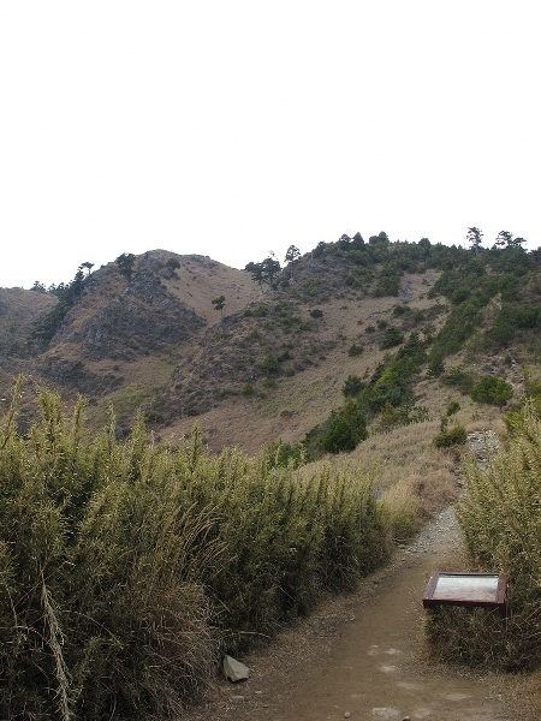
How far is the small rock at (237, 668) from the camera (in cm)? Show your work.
Edge pixels: (233, 658), (233, 683)
Actual span ≈ 22.0 cm
Span in the image = 683 - 658 = 25 px
Focal length ≈ 580 px
Distance = focal length · actual span / span in the image = 580 · 22.0 / 25 = 510.4 cm
